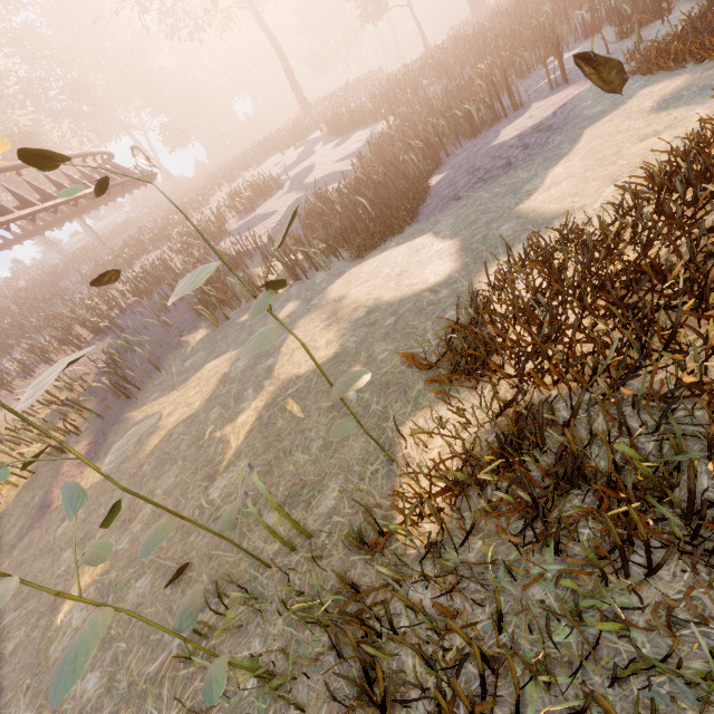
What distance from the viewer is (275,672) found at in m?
2.61

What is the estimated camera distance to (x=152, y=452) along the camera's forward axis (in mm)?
7367

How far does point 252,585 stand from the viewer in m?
3.14

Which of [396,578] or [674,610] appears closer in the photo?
[674,610]

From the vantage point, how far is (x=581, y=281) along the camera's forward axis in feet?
10.9

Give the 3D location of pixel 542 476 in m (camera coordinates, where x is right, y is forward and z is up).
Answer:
(1.30, 2.49, -0.84)

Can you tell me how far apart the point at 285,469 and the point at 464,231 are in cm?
513

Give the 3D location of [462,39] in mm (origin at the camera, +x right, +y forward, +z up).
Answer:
(6631, 22453, 19962)

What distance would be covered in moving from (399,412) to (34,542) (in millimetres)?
8826

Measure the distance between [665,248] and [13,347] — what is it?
1368 inches

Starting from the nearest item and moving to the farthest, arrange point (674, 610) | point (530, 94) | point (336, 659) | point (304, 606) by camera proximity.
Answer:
point (674, 610), point (336, 659), point (304, 606), point (530, 94)

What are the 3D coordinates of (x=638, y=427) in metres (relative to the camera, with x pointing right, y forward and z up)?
(1.90, 2.40, -0.48)

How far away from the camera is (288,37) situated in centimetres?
5588

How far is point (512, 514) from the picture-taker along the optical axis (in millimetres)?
2459

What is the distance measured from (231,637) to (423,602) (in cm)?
180

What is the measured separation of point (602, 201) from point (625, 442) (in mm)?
3745

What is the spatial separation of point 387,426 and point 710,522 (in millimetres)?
2512

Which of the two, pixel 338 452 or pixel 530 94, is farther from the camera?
pixel 530 94

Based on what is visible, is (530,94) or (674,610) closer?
(674,610)

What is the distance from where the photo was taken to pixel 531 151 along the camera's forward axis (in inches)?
302

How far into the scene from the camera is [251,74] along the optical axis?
7450 centimetres

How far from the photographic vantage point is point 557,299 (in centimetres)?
352

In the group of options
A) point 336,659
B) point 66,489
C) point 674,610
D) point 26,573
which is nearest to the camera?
point 674,610
